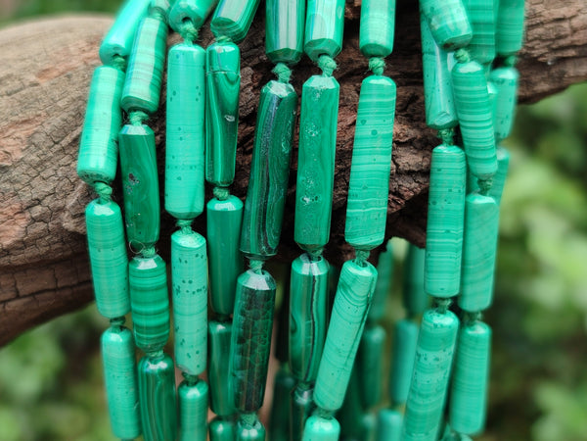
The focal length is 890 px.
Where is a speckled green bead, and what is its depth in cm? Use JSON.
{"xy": [370, 164], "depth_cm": 15.9}
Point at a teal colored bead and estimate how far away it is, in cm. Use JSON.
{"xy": [268, 171], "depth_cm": 16.1}
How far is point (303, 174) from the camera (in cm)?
15.9
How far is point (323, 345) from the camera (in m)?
0.17
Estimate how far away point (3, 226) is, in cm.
16.8
